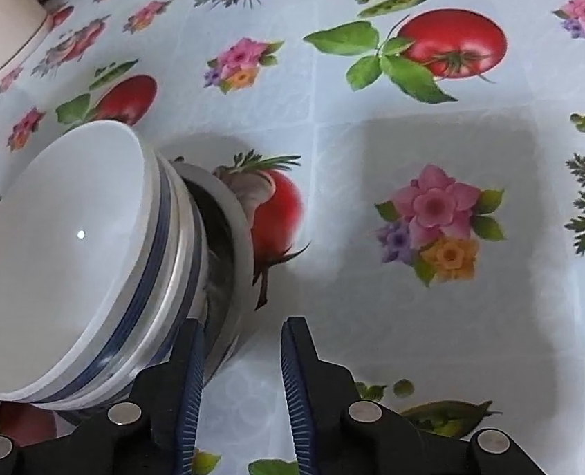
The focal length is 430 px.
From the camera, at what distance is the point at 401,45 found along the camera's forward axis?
0.234 metres

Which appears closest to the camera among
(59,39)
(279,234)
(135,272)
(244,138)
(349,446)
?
(349,446)

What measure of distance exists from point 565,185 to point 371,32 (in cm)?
15.4

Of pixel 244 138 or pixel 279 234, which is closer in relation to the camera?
pixel 279 234

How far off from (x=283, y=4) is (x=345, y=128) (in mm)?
147

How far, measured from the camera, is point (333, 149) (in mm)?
217

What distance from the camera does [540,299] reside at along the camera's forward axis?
150 mm

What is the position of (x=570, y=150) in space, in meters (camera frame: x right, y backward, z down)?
(0.135, -0.170, -0.039)

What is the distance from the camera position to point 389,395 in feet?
0.509

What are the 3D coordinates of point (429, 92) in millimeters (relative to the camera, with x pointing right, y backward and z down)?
(75, -211, -76)

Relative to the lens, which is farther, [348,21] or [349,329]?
[348,21]

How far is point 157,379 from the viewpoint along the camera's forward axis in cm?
8.9

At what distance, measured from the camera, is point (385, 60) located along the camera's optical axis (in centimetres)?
23.2

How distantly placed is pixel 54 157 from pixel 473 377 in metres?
0.191

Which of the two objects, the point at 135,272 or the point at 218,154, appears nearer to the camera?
the point at 135,272

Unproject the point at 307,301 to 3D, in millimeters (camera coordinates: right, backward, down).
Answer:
(7, -185, 28)

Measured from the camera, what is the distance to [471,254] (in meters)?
0.168

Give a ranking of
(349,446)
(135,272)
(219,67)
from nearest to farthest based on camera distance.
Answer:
(349,446), (135,272), (219,67)

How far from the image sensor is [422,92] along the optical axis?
0.698 ft

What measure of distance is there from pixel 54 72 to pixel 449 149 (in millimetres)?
415

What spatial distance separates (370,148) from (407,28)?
98 mm

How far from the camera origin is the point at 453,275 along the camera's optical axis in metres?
0.168

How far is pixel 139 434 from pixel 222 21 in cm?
32.3
